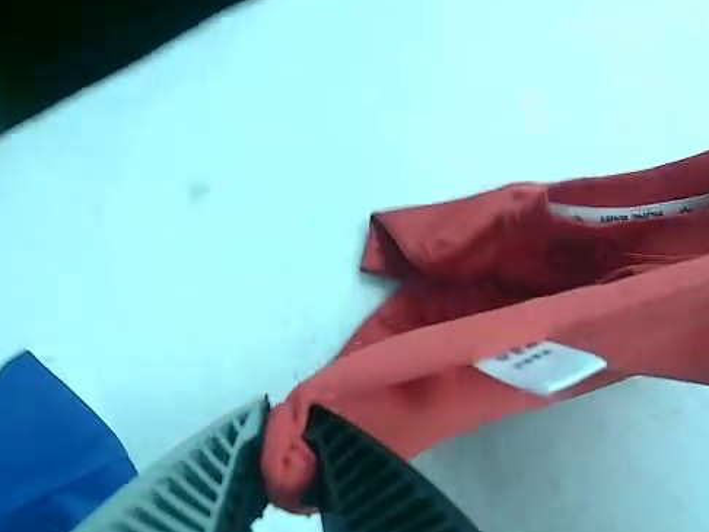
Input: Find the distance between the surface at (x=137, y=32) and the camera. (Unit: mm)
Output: Roughly 763 mm.
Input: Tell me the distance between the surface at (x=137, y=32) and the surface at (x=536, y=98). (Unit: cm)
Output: Roughly 53.5 cm.
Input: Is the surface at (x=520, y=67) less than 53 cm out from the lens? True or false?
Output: True.
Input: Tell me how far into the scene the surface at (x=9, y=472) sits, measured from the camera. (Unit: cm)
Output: Roughly 34.1 cm.
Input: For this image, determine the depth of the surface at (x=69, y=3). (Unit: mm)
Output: Roughly 730 mm.
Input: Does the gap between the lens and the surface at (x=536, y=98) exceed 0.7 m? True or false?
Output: False.
